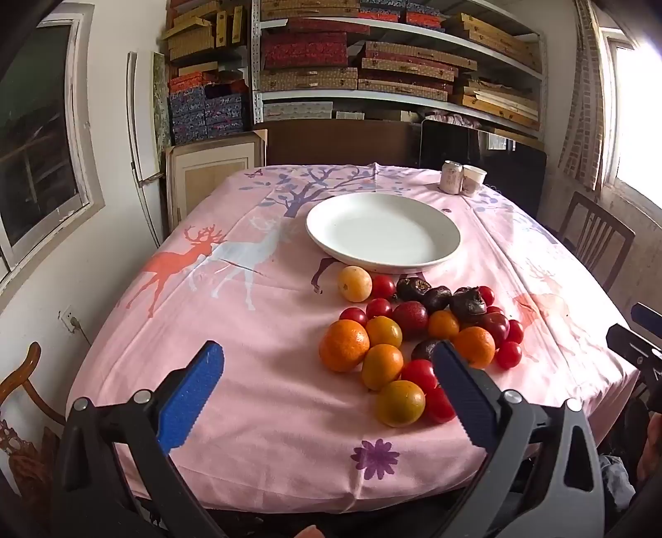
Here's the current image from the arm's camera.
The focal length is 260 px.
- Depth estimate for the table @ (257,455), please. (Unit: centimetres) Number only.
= 15.0
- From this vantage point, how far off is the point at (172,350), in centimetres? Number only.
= 21.9
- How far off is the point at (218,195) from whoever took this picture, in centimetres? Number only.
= 59.0
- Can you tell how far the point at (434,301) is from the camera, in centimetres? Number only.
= 25.5
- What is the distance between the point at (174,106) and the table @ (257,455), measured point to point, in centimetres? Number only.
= 183.6
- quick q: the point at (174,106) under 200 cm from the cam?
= yes
